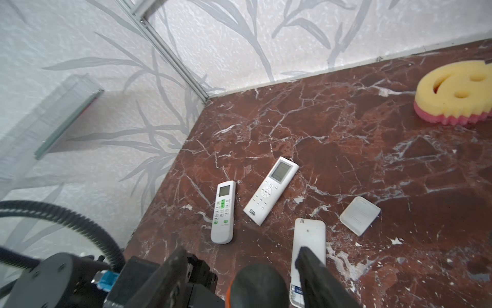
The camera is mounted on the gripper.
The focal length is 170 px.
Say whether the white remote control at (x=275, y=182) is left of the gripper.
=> No.
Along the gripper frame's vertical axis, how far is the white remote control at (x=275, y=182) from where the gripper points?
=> Down 14.5 cm.
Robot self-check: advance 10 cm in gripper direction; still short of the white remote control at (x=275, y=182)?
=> Yes.
